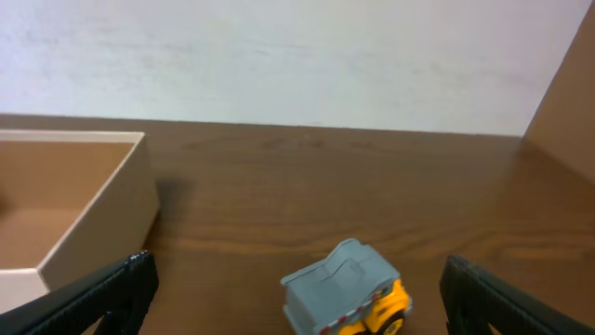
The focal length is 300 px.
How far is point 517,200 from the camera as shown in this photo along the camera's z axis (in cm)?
44.4

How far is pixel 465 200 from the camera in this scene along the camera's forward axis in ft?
1.431

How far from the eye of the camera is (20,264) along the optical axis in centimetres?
29.0

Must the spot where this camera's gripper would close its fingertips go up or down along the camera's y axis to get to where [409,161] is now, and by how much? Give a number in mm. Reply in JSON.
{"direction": "up", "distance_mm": 43}

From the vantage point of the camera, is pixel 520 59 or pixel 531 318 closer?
pixel 531 318

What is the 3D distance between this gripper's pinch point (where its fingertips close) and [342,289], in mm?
135

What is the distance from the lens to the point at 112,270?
0.263 feet

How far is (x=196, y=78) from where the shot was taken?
0.552m

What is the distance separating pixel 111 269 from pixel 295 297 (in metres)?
0.156

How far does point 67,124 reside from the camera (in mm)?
554

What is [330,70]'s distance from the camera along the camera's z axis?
56.7cm

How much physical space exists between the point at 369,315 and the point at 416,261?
0.136 metres

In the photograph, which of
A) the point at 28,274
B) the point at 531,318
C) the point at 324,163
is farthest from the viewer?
the point at 324,163

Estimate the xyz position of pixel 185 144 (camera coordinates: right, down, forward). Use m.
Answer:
(-0.189, -0.037, 0.520)

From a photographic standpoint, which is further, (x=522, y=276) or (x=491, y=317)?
(x=522, y=276)

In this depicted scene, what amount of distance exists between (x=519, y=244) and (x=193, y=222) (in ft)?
1.293

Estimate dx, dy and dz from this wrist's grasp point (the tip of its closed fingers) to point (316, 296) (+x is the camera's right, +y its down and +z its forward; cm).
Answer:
(1.5, 5.6, 11.6)

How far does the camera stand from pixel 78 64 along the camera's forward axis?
1.726ft

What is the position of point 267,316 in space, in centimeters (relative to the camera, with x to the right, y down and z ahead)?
(-2.4, 13.1, 26.2)

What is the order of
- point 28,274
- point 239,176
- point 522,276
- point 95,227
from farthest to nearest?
1. point 239,176
2. point 522,276
3. point 95,227
4. point 28,274

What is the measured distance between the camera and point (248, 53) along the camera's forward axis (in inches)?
21.17

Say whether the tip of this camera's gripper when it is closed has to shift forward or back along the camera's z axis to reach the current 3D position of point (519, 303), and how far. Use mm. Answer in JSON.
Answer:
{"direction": "back", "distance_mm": 30}

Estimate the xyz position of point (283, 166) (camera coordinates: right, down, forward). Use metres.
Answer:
(-0.019, 0.000, 0.484)

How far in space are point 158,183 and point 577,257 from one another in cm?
53.3

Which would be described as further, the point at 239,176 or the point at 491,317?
the point at 239,176

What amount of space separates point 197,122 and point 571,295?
602mm

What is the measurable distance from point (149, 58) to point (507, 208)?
0.621 meters
